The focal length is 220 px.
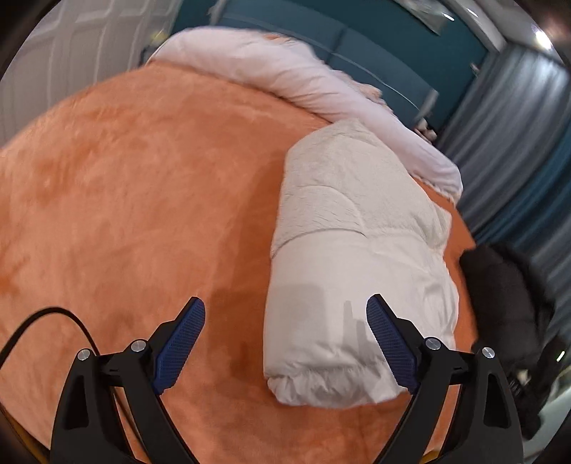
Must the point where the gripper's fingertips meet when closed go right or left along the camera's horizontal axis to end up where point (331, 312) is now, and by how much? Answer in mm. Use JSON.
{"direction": "right", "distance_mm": 32}

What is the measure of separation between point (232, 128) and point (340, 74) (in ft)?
4.003

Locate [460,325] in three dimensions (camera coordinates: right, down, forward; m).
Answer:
(0.411, 0.201, 0.370)

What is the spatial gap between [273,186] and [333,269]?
0.240 metres

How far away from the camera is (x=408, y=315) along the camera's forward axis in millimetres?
172

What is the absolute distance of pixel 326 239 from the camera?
19.0 centimetres

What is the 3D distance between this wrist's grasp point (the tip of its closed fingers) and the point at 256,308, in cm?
11.0

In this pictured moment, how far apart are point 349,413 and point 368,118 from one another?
3.032 feet

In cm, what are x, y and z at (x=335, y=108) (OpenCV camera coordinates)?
(19.1, -51.8, 74.2)

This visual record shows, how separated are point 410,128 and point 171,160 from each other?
6.398 ft

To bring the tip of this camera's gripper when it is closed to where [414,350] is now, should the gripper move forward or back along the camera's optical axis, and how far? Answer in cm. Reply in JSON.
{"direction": "back", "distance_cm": 6.5}

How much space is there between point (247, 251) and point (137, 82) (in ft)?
2.282

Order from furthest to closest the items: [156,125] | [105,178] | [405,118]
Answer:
[405,118]
[156,125]
[105,178]

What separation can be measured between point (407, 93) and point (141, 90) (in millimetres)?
1866

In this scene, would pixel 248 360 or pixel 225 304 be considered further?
pixel 225 304

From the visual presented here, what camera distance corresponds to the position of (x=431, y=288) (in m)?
0.215

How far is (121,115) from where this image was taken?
31.8 cm

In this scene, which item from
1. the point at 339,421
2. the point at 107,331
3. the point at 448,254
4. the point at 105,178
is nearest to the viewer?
the point at 107,331

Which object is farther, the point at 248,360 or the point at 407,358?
the point at 248,360

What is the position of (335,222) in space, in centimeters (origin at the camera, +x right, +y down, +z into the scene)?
(4.5, -1.6, 20.2)

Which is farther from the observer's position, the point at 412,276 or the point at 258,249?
the point at 258,249

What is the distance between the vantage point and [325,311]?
149 millimetres

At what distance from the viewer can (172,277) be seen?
20.7 centimetres

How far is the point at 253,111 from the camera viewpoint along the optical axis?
55.5cm

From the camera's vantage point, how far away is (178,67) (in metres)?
0.639

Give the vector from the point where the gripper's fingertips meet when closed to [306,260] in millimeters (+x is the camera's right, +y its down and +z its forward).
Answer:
(16, -18, 50)

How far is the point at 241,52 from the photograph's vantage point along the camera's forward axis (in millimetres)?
626
